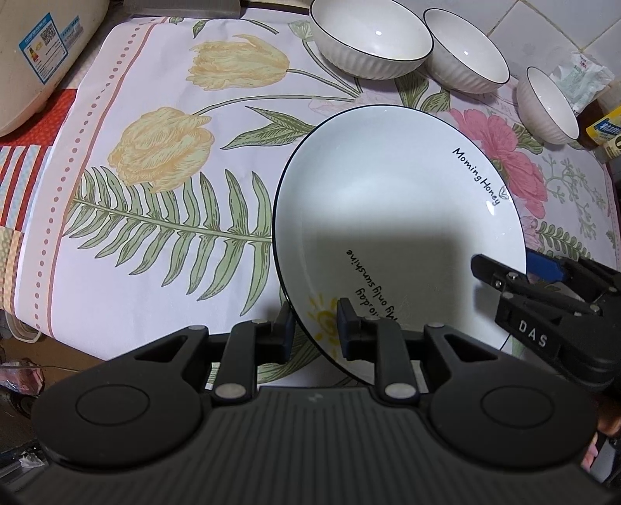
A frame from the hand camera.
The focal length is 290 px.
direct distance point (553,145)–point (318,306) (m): 0.44
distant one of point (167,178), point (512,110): point (512,110)
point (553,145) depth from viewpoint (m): 0.31
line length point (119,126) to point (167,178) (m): 0.08
